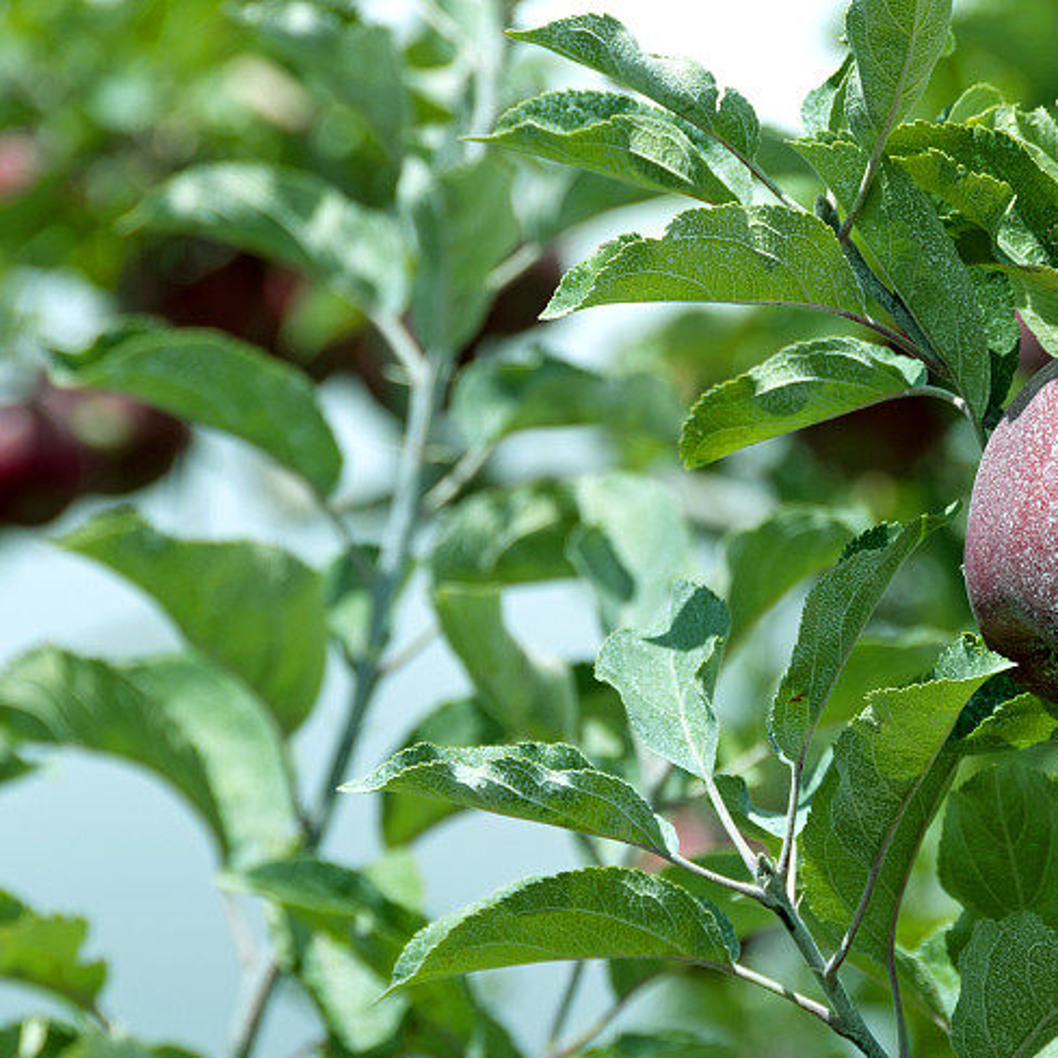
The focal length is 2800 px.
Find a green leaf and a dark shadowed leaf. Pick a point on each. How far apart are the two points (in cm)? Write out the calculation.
Green leaf: pixel (156, 736), depth ~ 78.3 cm
Dark shadowed leaf: pixel (914, 262), depth ~ 49.2 cm
Difference in the image plane ~ 21.5 cm
Depth difference = 78.3 - 49.2 = 29.1 cm
Total distance = sqrt(difference in the image plane**2 + depth difference**2) = sqrt(21.5**2 + 29.1**2) = 36.2 cm
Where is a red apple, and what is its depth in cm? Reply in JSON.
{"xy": [18, 464], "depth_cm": 152.6}
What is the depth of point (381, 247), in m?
0.880
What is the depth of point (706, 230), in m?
0.480
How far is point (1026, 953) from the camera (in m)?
0.490
